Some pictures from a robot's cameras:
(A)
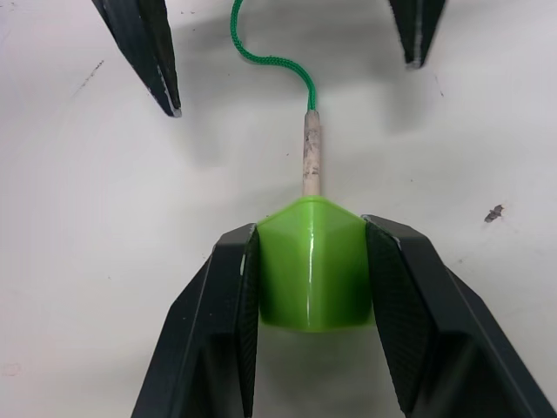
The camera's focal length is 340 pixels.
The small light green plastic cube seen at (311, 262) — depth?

81 mm

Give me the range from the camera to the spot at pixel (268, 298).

86 mm

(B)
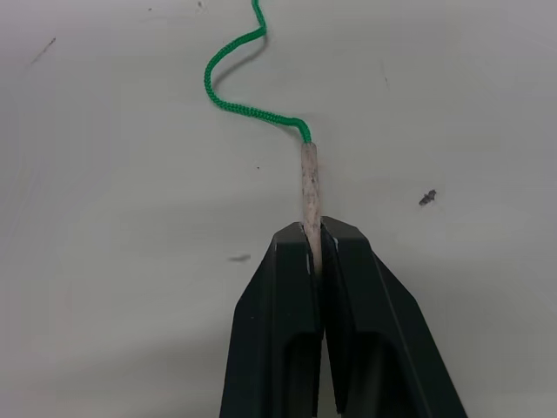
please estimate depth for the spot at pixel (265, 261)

77 mm

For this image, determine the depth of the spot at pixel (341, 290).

65 mm

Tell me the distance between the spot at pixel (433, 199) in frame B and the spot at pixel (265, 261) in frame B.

68 mm

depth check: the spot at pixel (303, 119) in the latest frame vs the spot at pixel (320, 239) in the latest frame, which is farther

the spot at pixel (303, 119) in the latest frame

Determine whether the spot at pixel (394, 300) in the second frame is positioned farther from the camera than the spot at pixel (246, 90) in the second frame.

no

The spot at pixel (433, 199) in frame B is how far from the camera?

114 mm

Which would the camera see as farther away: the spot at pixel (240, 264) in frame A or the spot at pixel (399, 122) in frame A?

the spot at pixel (399, 122) in frame A

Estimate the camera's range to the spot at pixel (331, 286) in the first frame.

81 mm

